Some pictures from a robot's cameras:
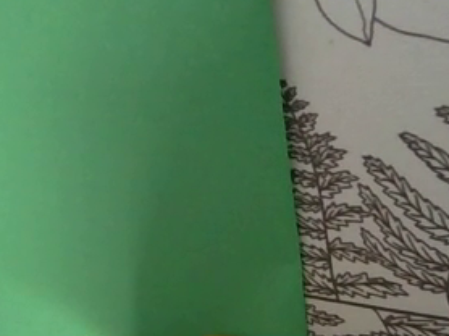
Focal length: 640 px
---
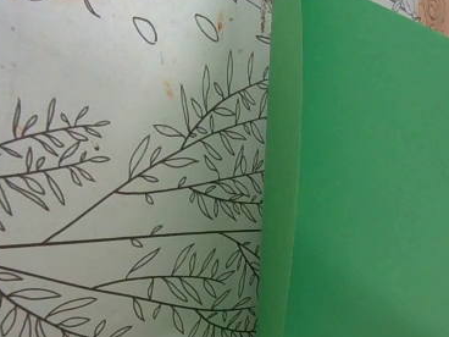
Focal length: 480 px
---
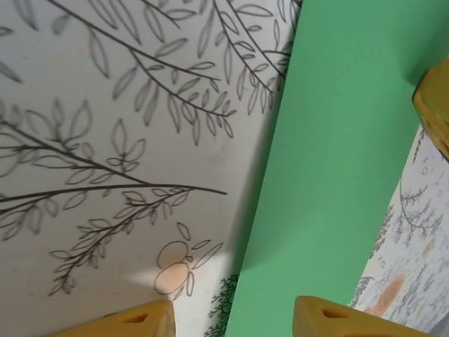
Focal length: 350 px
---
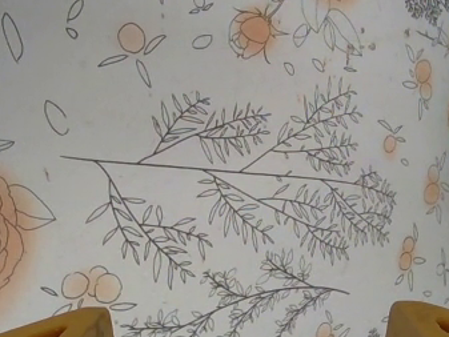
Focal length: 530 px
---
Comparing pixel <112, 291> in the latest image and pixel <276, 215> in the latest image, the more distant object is pixel <276, 215> in the latest image.
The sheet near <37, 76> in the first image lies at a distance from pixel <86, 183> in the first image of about 1.7 centimeters.
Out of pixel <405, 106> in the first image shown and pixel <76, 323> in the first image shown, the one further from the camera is pixel <76, 323> in the first image shown.
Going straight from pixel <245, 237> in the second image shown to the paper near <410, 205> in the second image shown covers 4.2 centimeters.
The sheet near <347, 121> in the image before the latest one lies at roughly 11.2 centimeters from the camera.
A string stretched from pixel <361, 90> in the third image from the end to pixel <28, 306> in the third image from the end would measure 7.7 centimeters.
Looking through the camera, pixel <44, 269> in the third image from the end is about 8.8 centimeters away.
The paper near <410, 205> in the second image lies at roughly 10.1 centimeters from the camera.
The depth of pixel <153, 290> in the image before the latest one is 8.6 centimeters.
